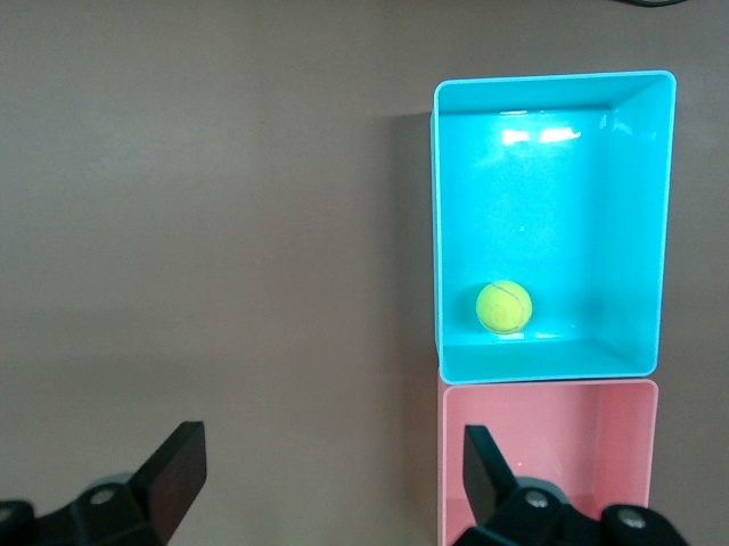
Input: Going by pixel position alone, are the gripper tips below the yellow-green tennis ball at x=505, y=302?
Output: yes
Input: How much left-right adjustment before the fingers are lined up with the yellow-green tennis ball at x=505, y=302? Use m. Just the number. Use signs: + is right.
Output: +0.175
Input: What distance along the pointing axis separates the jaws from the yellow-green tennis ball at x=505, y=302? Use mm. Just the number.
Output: 351
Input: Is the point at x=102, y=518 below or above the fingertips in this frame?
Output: below
